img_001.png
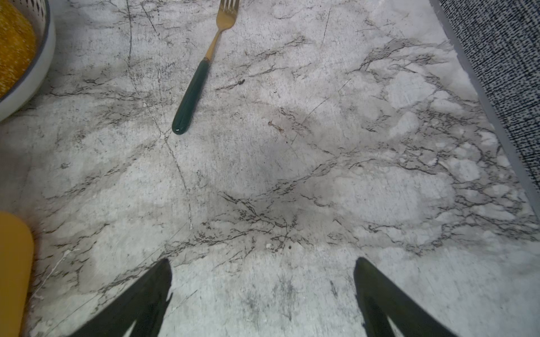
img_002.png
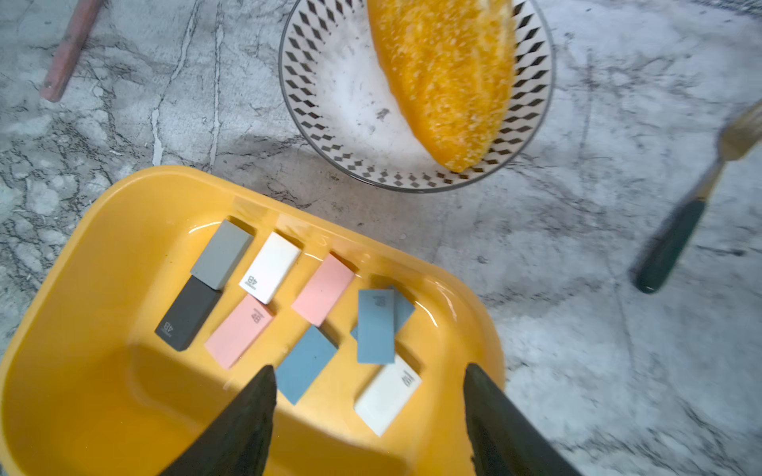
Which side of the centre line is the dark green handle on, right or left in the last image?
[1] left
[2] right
2

